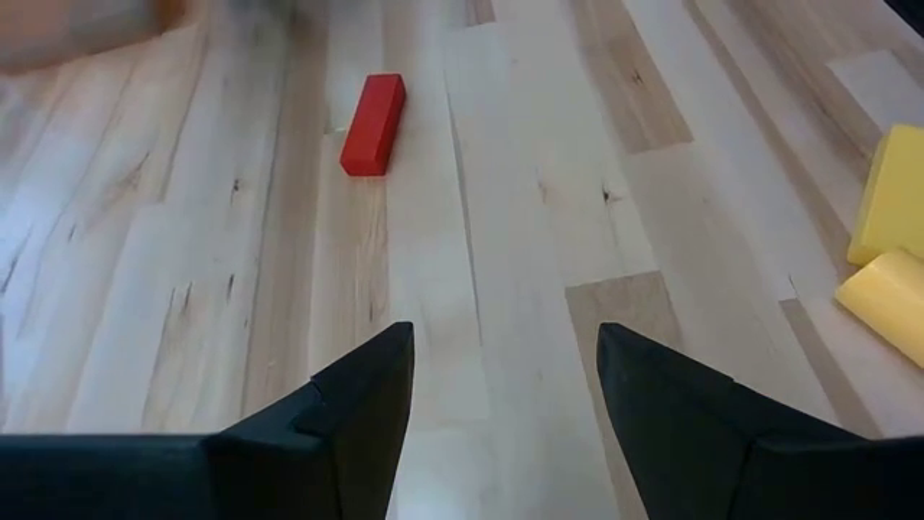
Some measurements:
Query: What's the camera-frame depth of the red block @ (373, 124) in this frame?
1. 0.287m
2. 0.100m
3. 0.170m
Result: 1
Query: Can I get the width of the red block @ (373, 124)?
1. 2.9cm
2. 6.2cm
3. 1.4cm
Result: 1
